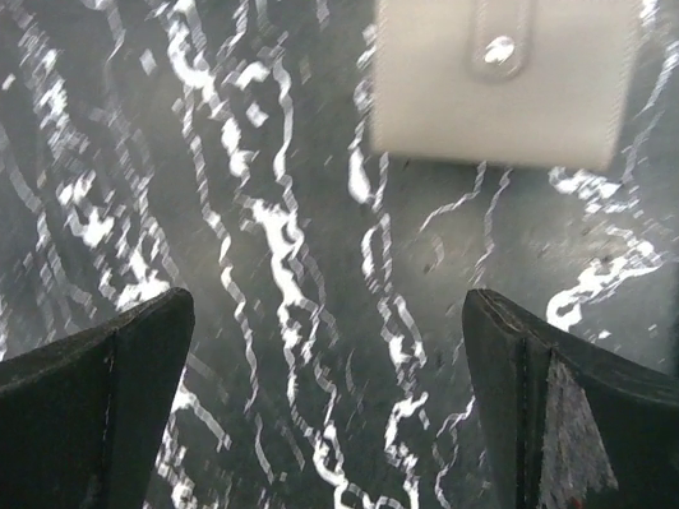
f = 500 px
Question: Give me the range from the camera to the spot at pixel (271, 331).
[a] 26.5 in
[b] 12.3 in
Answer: b

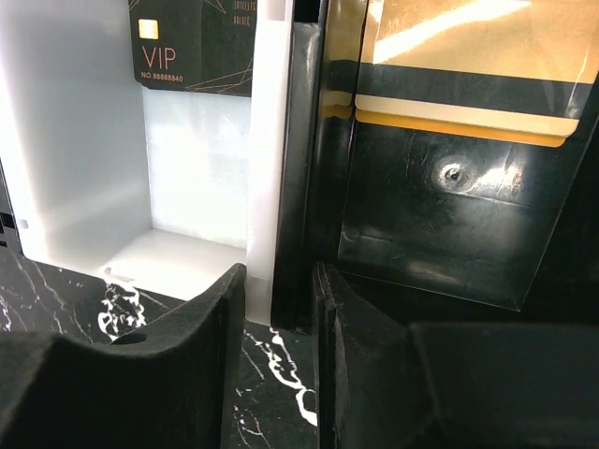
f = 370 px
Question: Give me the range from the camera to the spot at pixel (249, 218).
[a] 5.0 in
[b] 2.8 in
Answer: a

